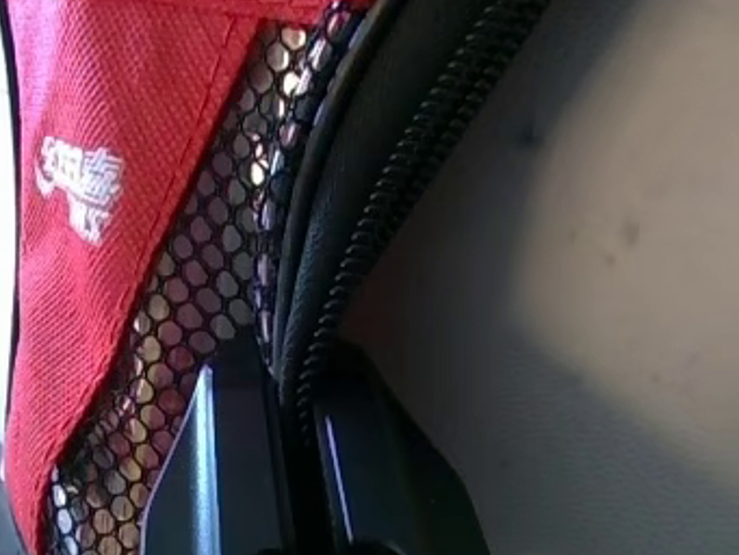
Estimate the camera's range to pixel (x=399, y=55).
The range from the camera to pixel (x=399, y=55) is 0.099 meters.
How far are pixel (x=328, y=454) and pixel (x=59, y=185) from each other?
Pixel (x=328, y=454) and pixel (x=59, y=185) are 0.087 meters apart.
camera to pixel (x=59, y=185) longer than camera to pixel (x=349, y=131)? (Y/N)
Y
